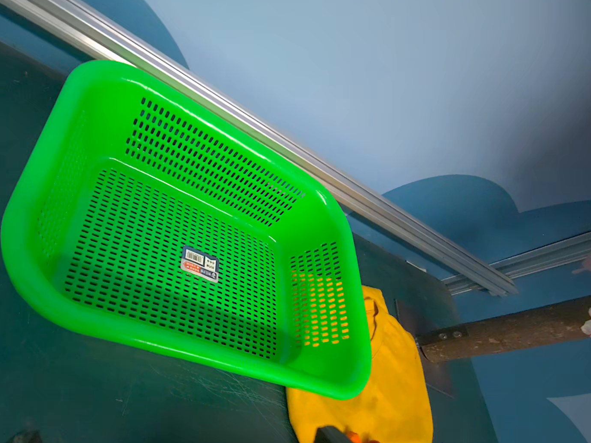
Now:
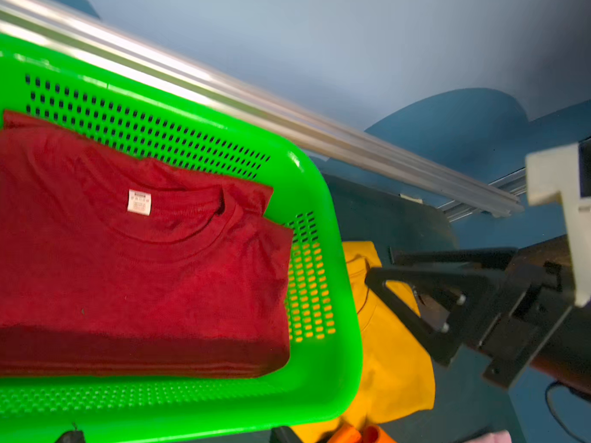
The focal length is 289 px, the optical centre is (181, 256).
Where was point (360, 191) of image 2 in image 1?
[372, 246]
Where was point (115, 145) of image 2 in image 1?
[189, 161]
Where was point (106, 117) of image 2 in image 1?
[189, 138]
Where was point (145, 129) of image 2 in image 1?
[214, 153]
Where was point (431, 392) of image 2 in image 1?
[429, 432]
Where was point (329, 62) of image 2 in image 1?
[357, 133]
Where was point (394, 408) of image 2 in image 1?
[393, 437]
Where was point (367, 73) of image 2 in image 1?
[386, 148]
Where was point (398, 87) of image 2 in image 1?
[410, 163]
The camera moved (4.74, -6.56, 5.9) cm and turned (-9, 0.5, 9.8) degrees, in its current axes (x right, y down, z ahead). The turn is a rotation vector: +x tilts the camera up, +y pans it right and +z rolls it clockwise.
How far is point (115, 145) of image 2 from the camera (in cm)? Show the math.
Match in image 1: (189, 161)
Lens distortion: small, but non-square pixels can throw off triangulation
Depth by eye ≈ 28.6 cm
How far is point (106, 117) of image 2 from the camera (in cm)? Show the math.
Match in image 1: (189, 138)
Lens distortion: small, but non-square pixels can throw off triangulation
Depth by eye ≈ 26.4 cm
